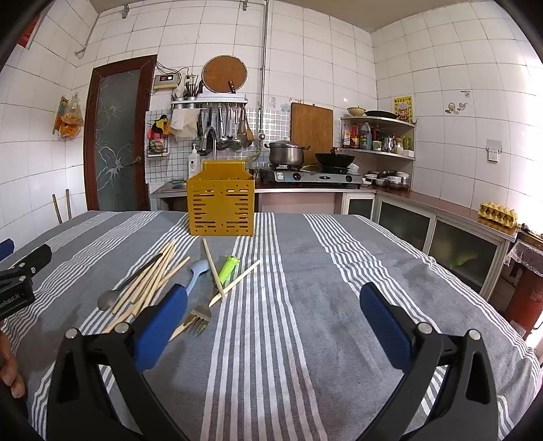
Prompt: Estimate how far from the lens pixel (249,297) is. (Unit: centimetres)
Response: 26.1cm, roughly.

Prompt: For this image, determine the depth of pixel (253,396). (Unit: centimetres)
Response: I'd estimate 12.6cm.

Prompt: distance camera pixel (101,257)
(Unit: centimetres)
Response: I'd say 30.9cm.

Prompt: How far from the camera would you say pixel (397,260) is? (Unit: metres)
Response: Roughly 0.339m.

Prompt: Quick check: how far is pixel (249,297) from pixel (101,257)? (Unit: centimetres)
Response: The distance is about 31.5cm.

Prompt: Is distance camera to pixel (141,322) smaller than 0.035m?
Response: Nope

